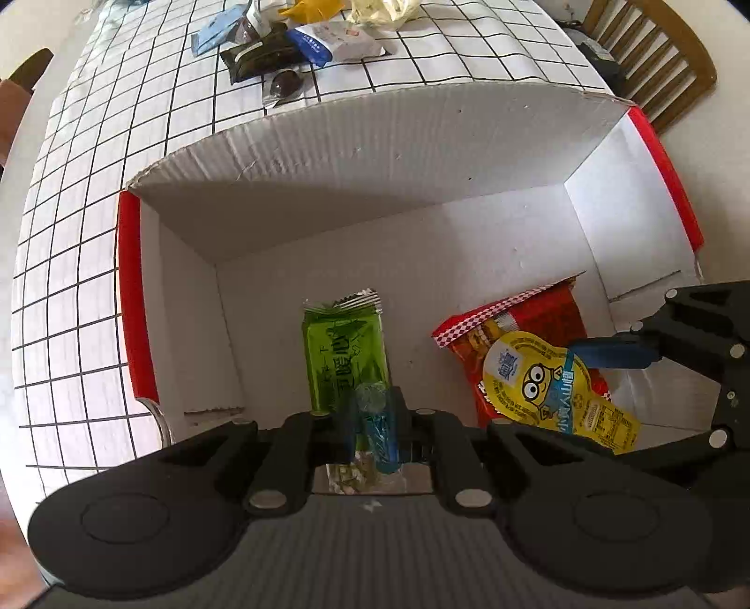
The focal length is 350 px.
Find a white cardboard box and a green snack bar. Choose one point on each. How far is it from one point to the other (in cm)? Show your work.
White cardboard box: pixel (449, 199), depth ≈ 22.9 cm
Green snack bar: pixel (345, 350), depth ≈ 19.3 cm
Difference in the image plane ≈ 11.9 cm
Depth difference = 22.9 - 19.3 = 3.6 cm
Total distance = sqrt(difference in the image plane^2 + depth difference^2) = sqrt(11.9^2 + 3.6^2) = 12.4 cm
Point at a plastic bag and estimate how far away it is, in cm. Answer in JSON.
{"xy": [384, 13], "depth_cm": 24.5}
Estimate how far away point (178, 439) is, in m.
0.12
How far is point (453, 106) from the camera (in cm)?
14.0
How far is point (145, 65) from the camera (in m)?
0.27
